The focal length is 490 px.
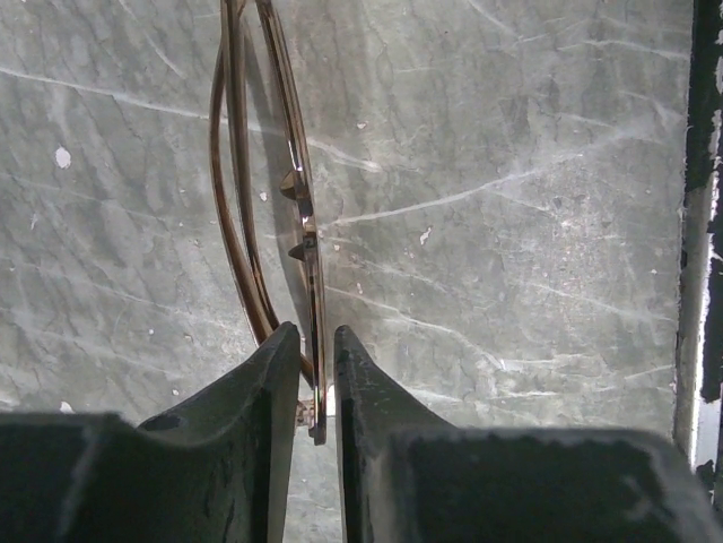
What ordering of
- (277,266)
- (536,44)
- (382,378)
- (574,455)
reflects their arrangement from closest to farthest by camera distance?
(574,455) < (382,378) < (536,44) < (277,266)

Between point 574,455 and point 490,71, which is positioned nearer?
point 574,455

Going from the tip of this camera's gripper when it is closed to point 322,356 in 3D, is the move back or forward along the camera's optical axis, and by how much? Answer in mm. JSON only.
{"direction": "forward", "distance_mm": 40}

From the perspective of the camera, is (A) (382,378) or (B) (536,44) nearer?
(A) (382,378)

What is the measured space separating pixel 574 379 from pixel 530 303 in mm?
37

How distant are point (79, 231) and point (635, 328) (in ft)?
0.72

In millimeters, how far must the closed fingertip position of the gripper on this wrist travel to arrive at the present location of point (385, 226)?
53

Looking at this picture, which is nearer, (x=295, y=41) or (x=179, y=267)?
(x=295, y=41)

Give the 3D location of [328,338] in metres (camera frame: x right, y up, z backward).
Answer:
(-0.013, -0.027, -0.193)

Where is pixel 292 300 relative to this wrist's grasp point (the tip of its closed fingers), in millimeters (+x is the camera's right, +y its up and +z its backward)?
(-13, 7, -42)

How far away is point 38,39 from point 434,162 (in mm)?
150

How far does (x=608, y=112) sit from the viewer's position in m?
0.17

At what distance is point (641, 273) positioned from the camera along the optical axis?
181mm

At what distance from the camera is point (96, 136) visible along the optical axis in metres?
0.18

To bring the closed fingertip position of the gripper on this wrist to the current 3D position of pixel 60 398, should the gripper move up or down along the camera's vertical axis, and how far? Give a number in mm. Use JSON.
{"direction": "down", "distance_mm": 39}

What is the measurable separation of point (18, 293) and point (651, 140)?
25.1 cm

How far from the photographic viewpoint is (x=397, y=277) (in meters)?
0.19

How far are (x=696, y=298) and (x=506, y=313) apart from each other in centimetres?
6.7

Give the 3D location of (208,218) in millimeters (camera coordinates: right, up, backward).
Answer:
(-59, 20, -185)

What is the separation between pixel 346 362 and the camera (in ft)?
0.35

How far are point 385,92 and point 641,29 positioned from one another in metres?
0.08

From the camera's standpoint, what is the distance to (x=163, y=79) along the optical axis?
0.17 metres

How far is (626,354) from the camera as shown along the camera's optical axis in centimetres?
19.0

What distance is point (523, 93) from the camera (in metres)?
0.17

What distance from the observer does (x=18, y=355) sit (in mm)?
206

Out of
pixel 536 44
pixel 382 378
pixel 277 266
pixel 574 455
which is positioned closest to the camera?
pixel 574 455

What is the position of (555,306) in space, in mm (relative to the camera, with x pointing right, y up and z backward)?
(72, -13, -187)
